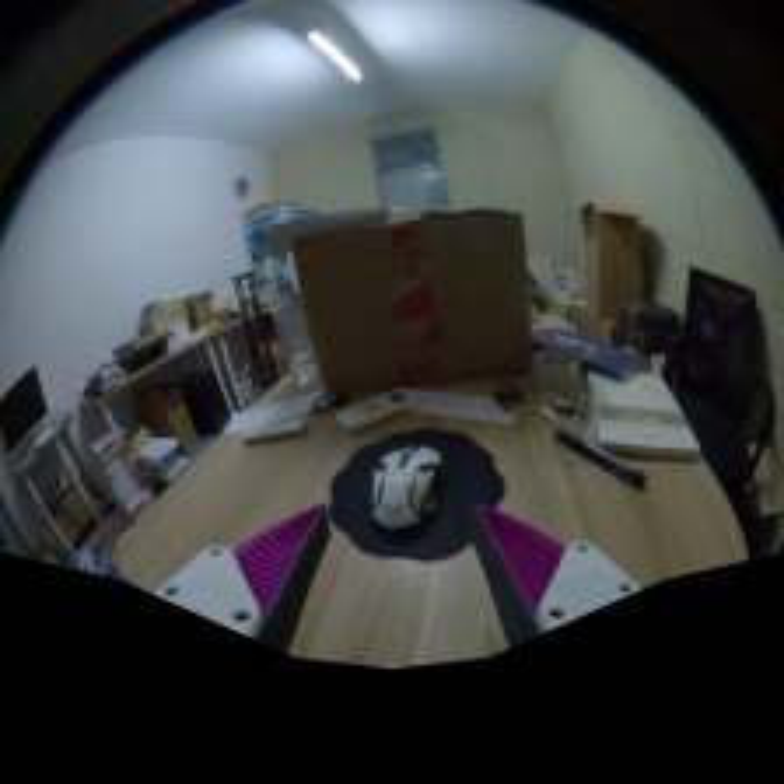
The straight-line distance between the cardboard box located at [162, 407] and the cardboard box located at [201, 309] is 0.897 metres.
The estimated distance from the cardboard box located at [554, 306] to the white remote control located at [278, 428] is 2.665 metres.
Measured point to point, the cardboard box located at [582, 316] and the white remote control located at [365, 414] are 2.179 metres apart.
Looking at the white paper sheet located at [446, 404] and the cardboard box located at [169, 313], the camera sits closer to the white paper sheet.
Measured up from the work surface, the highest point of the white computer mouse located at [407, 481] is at 0.046 metres.
